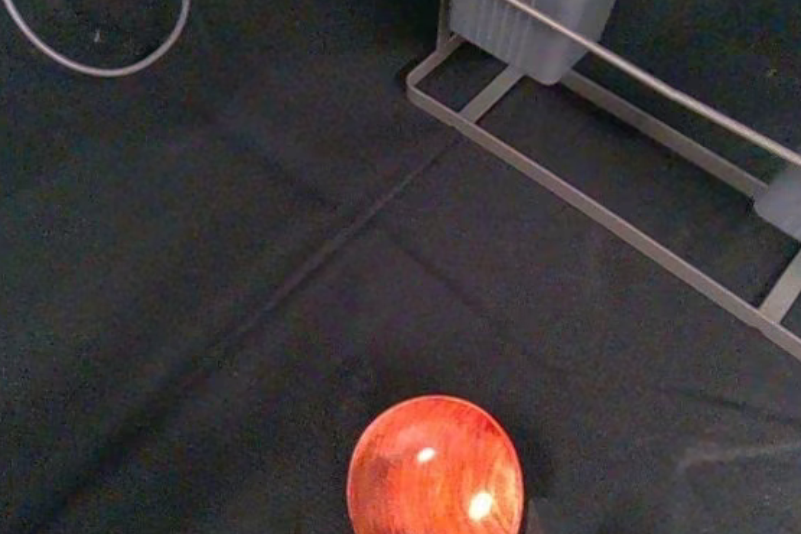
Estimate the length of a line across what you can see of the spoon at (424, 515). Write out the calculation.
True size ≈ 5.8 cm
Endpoints: (348, 515), (523, 515)
Size in pixels = 523 - 348 = 175 px
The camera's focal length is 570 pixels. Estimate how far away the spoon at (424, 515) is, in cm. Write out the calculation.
Depth = focal length × true size / size in pixels = 570 × 5.8 / 175 = 18.9 cm
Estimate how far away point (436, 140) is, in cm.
28.6
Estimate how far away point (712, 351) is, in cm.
24.1
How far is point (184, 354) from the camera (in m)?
0.246
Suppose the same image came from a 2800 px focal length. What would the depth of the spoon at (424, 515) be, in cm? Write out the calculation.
Depth = focal length × true size / size in pixels = 2800 × 5.8 / 175 = 92.8 cm
